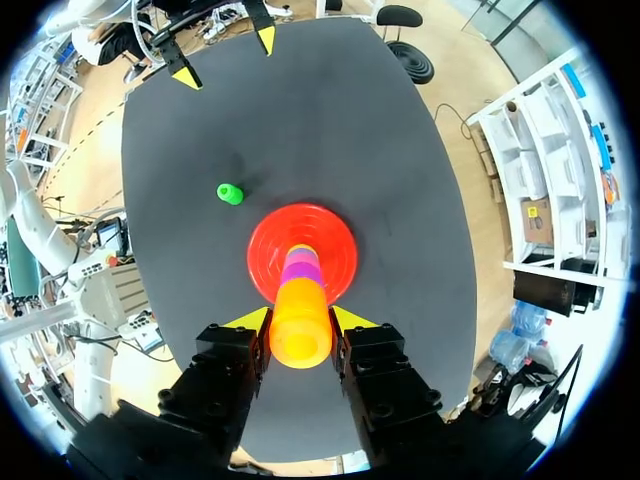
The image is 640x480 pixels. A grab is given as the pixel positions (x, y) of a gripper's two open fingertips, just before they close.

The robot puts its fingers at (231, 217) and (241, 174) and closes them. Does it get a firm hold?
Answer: Yes

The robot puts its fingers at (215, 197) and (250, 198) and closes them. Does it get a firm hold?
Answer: Yes

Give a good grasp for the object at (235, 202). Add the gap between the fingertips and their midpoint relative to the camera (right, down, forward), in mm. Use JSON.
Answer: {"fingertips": [[227, 208], [239, 181]], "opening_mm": 45, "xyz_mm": [-116, -59, 310]}

